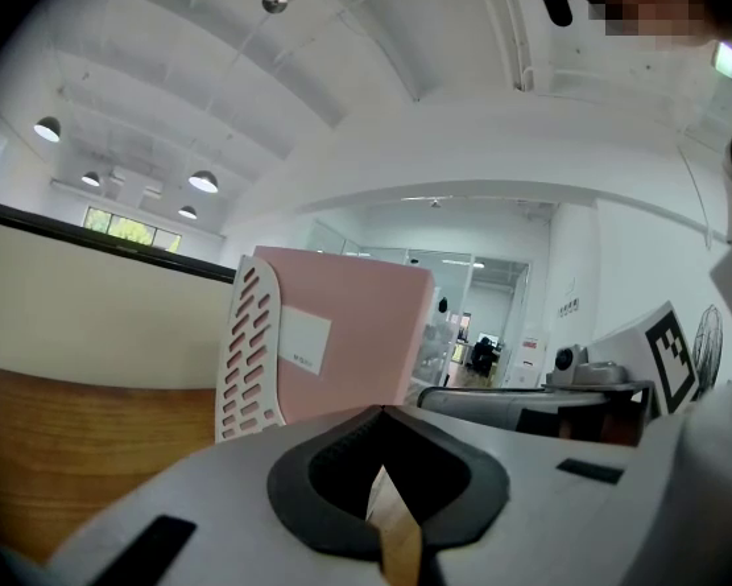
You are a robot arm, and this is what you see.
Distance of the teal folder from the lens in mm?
no teal folder in this image
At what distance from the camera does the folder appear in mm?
169 millimeters
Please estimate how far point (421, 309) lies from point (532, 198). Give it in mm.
1766 millimeters
